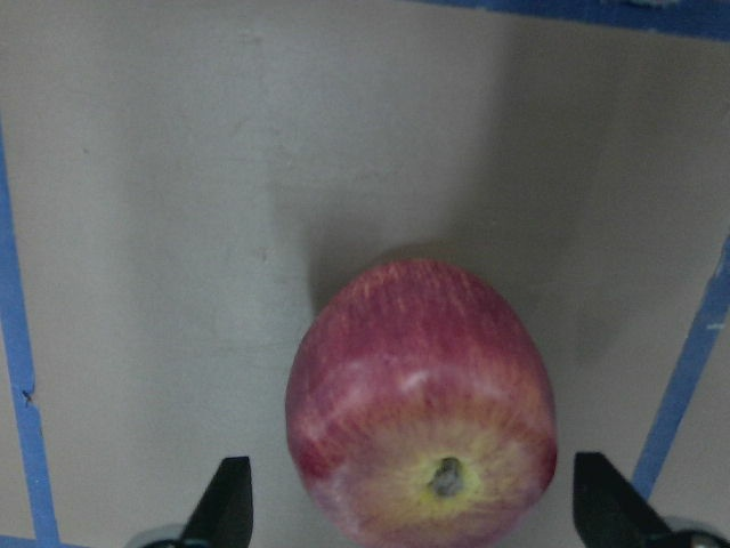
distance camera to the apple: 5 in
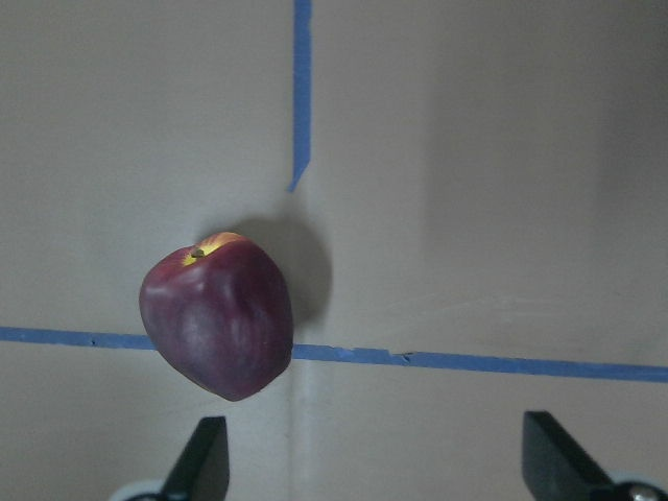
distance camera to the apple: 9 in
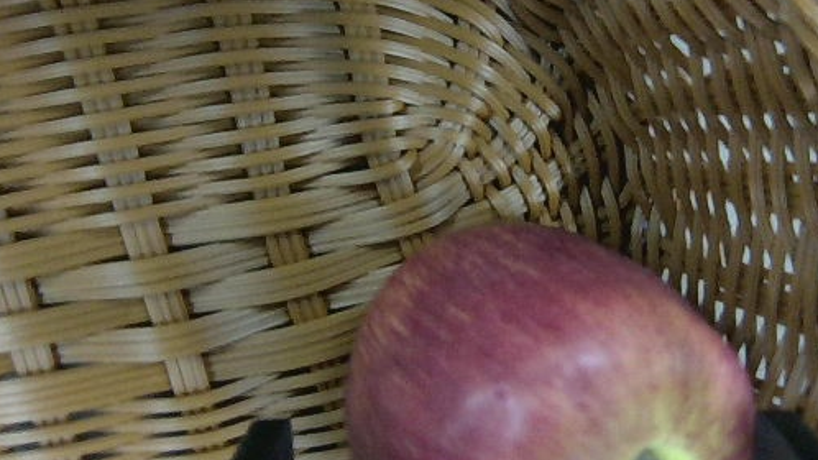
distance camera to the apple: 6 in
